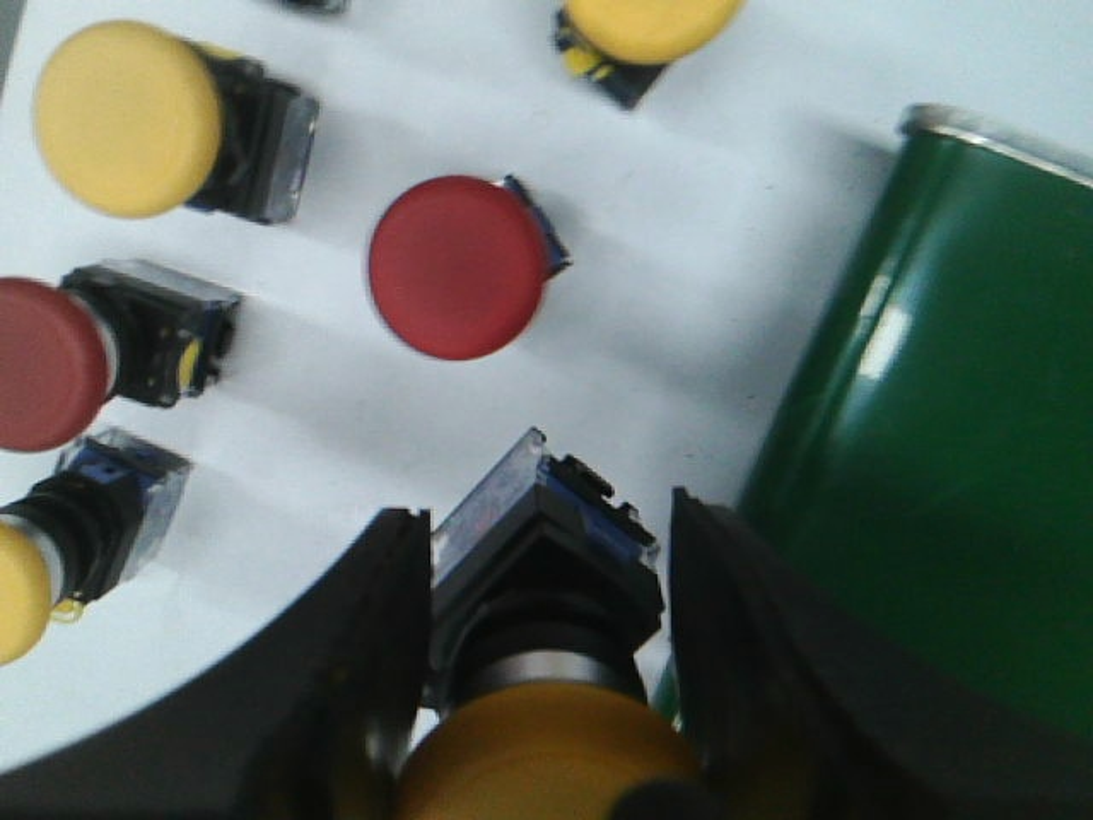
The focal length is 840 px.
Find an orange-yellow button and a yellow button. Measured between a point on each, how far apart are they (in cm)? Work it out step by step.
Orange-yellow button: pixel (24, 573), depth ~ 19.4 cm
Yellow button: pixel (127, 106), depth ~ 17.0 cm
Offset across the image ~ 10.6 cm
Depth offset = 19.4 - 17.0 = 2.4 cm
Total distance = sqrt(offset across the image**2 + depth offset**2) = sqrt(10.6**2 + 2.4**2) = 10.9 cm
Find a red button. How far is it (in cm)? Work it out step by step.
Pixel: (456, 257)
Edges: (394, 203), (522, 331)
Span in pixels = sqrt((522 - 394)**2 + (331 - 203)**2) = 181 px
Actual span ~ 3.7 cm
Depth = focal length * actual span / span in pixels = 840 * 3.7 / 181 = 17.2 cm
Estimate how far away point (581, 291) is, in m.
0.247
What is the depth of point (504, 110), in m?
0.239
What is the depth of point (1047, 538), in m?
0.184
